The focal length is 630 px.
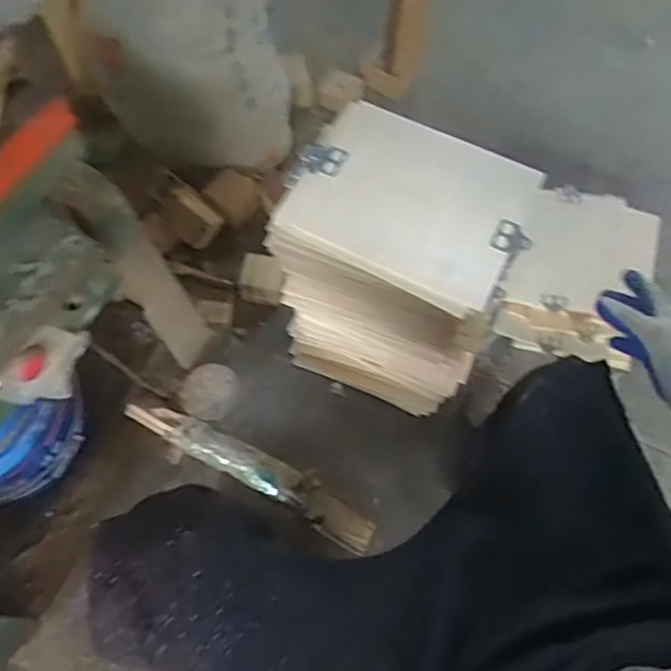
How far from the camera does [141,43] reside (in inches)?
48.89

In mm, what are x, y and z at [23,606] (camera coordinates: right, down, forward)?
(-576, 500, 1209)

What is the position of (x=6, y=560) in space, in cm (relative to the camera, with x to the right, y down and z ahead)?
(-60.6, 41.4, 120.3)

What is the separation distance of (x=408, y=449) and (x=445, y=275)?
53.5 centimetres

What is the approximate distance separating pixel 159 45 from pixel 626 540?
3.898 feet

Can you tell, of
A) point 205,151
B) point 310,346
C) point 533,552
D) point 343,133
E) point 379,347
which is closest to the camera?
point 533,552

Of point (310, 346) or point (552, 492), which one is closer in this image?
point (552, 492)

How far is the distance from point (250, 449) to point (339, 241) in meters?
0.41

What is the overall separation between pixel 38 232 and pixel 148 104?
86.1cm

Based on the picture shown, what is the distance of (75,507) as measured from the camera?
1232 millimetres

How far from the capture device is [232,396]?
1.14 m

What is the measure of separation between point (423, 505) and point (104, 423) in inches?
24.73

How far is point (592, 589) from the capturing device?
580 millimetres

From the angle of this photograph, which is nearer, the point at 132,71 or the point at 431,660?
the point at 431,660

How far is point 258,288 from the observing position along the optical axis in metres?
1.36

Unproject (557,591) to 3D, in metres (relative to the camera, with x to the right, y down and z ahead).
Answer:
(0.201, 0.232, 0.583)

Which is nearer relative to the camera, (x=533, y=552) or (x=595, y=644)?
(x=595, y=644)

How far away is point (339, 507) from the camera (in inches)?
43.81

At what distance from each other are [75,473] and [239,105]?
0.84 metres

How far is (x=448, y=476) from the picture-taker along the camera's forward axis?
4.144 feet

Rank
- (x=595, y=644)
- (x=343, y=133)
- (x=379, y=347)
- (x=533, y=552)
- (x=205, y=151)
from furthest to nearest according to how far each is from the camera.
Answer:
(x=205, y=151) → (x=379, y=347) → (x=343, y=133) → (x=533, y=552) → (x=595, y=644)

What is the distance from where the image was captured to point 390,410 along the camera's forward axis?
1.33 metres

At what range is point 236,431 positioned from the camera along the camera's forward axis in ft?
4.23
